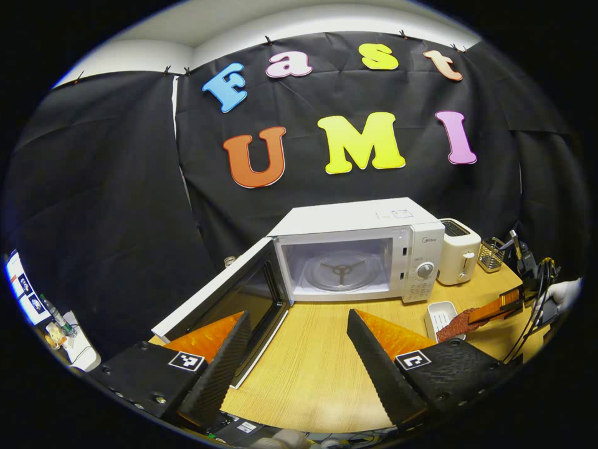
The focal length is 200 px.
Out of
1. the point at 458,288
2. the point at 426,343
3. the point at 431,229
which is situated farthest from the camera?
the point at 458,288

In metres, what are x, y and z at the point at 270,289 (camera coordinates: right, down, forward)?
(-0.071, 0.177, 0.455)

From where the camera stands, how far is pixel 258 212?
0.880 m

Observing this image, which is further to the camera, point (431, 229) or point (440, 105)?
point (440, 105)

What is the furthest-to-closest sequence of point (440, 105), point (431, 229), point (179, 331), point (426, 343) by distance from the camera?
point (440, 105)
point (431, 229)
point (179, 331)
point (426, 343)

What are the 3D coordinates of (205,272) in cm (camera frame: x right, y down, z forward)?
(-49.2, 28.4, 93.2)

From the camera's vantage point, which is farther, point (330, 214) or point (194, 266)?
point (194, 266)

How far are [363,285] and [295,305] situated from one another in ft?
0.649

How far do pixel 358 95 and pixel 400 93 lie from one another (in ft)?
0.653

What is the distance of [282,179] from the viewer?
2.707 feet

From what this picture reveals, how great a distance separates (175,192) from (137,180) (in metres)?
0.211

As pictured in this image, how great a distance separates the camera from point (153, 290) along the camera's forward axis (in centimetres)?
70.0

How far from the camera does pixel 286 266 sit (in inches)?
19.13

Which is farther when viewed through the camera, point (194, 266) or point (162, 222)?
point (194, 266)

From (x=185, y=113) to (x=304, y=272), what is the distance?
1039 millimetres

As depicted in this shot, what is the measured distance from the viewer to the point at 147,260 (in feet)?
2.270

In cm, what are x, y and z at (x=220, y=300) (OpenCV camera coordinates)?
(-12.9, 13.9, 28.4)

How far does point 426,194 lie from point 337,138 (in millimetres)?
459

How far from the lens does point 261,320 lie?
414mm

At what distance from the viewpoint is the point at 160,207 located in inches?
29.39

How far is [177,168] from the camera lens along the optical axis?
79.9 centimetres

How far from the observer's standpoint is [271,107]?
736 millimetres

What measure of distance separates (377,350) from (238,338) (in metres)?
0.086
